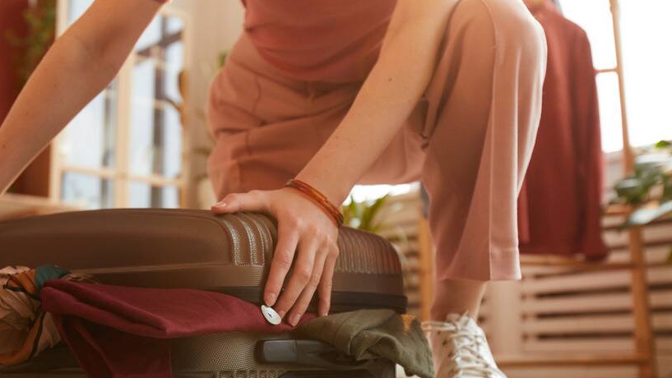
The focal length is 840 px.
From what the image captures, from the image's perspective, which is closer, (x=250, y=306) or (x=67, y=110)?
(x=250, y=306)

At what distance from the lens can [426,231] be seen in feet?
9.31

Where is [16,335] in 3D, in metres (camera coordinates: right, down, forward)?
(-0.33, 0.15, 0.85)

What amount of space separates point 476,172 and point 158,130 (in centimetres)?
328

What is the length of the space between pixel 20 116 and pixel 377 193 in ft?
9.52

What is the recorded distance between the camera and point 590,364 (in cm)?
247

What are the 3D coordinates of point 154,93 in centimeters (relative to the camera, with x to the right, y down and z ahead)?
(-91, -48, 419)

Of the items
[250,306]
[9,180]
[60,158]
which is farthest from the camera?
[60,158]

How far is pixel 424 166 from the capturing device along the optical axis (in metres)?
1.20

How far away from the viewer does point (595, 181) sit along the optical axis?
2398 mm

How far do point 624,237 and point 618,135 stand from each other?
364mm

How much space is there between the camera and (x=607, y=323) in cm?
291

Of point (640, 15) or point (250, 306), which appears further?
point (640, 15)

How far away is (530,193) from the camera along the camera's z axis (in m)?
2.34

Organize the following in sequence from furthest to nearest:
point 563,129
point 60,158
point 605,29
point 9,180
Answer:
1. point 60,158
2. point 605,29
3. point 563,129
4. point 9,180

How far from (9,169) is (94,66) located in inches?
6.8

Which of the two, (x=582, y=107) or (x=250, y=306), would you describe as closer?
(x=250, y=306)

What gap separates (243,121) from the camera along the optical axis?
1.38m

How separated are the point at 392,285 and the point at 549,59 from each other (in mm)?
1589

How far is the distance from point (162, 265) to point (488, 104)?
18.2 inches

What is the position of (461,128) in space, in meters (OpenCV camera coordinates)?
(0.16, -0.08, 1.07)

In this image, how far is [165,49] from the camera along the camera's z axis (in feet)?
14.0

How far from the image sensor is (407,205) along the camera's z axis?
3686 millimetres
